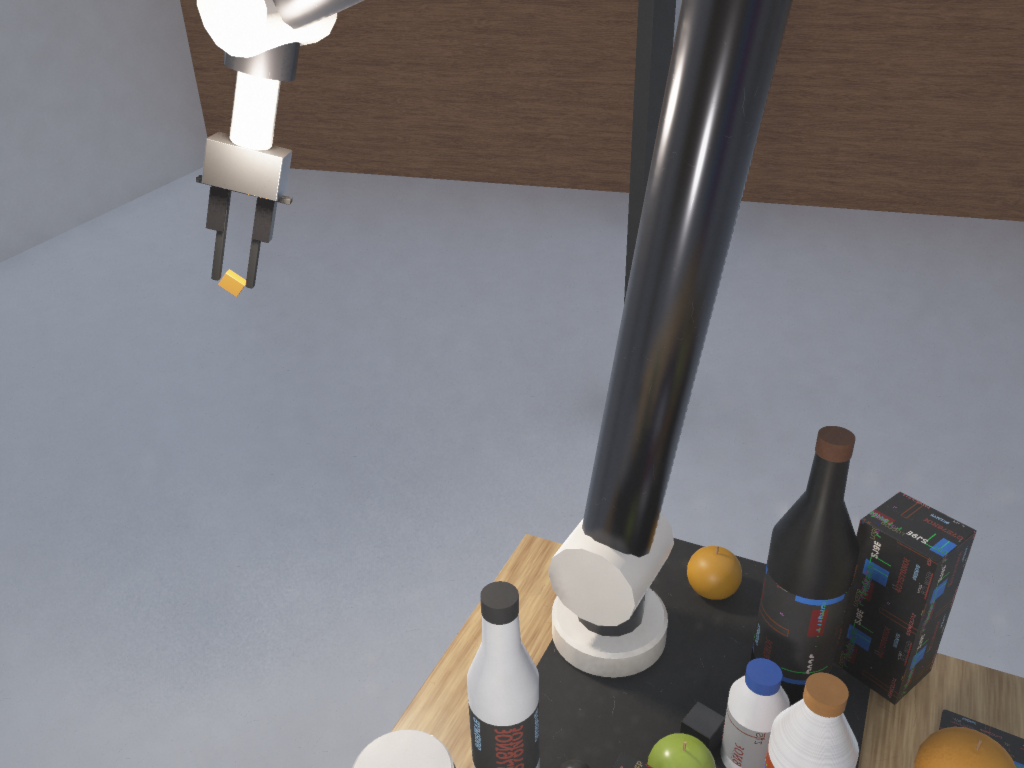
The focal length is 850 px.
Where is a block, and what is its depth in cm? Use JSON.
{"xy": [704, 725], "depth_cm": 79.0}
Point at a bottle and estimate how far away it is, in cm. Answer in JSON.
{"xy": [752, 714], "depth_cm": 73.6}
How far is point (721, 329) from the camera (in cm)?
287.4
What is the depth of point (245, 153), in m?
0.90
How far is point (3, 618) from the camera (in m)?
1.80
